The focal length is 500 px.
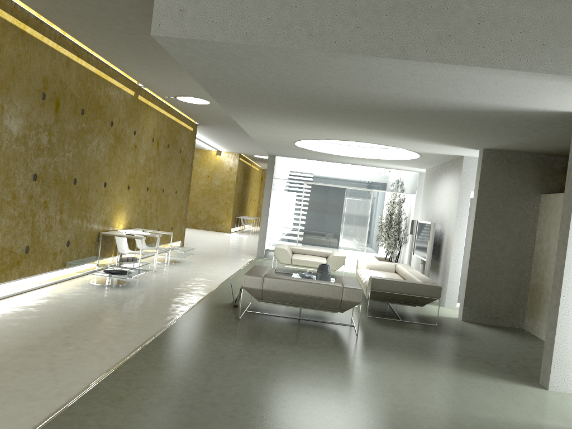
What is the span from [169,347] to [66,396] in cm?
137

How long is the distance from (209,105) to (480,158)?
5350mm

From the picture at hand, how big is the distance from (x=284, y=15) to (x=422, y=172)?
31.2 feet

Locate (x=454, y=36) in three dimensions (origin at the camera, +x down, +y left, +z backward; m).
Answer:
(-1.36, -1.28, -3.77)

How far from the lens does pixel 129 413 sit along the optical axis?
3.27m

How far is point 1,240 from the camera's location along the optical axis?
18.4 ft

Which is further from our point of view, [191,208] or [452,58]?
[191,208]

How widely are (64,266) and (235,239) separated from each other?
10.5m

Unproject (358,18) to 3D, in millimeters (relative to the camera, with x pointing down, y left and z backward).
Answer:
(-1516, -559, -3825)

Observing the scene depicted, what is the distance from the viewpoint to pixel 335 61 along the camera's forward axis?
13.3 ft

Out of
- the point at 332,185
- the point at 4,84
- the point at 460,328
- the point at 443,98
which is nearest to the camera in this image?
the point at 443,98

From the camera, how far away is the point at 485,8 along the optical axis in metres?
3.76

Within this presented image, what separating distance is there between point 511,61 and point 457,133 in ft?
9.64

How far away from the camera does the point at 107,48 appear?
22.1 feet

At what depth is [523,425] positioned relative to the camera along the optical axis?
3847 millimetres

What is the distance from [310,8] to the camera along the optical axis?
385 centimetres

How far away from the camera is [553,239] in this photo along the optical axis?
23.1 feet

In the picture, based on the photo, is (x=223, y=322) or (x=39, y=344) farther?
(x=223, y=322)

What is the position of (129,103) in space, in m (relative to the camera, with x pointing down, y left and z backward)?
(-1.95, 2.74, -8.67)

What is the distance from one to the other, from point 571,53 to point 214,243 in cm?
1248

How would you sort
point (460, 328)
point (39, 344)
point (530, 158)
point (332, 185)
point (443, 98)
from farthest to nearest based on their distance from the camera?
point (332, 185) → point (530, 158) → point (460, 328) → point (443, 98) → point (39, 344)

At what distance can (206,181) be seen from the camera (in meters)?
20.3
